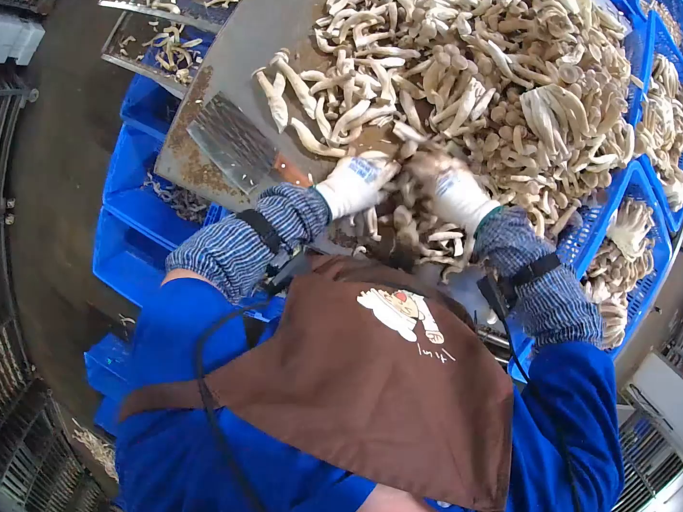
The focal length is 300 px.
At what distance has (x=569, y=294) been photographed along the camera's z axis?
0.293 m

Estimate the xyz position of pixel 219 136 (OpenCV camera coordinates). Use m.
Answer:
(-0.229, -0.218, 0.481)

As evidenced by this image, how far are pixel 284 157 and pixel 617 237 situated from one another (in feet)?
2.498

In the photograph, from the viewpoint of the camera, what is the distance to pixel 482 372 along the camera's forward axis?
0.793ft

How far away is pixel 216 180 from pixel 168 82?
1.553 feet

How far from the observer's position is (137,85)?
31.11 inches

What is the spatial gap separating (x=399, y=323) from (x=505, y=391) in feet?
0.442

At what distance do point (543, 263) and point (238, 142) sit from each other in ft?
1.740

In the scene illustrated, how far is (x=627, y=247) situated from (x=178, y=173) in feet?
3.263

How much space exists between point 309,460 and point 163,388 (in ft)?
0.399

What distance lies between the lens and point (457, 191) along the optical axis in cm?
42.4

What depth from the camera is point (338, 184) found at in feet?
1.461

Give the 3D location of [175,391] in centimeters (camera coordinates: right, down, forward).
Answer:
(-12.6, 10.2, 17.8)

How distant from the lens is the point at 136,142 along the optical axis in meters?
0.975

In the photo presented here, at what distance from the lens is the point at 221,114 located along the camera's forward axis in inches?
18.53

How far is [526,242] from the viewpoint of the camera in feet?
1.144

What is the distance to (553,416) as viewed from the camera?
0.216m

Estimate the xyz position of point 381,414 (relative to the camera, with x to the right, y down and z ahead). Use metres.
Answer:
(0.028, 0.115, 0.190)
